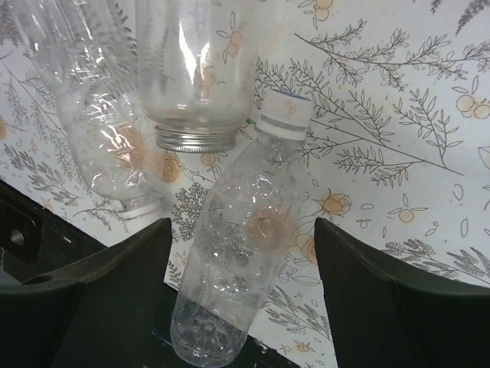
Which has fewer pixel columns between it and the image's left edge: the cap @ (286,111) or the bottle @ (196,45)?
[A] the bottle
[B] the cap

[A] the bottle

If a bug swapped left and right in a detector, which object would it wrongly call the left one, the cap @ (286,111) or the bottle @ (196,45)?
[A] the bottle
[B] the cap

[B] the cap

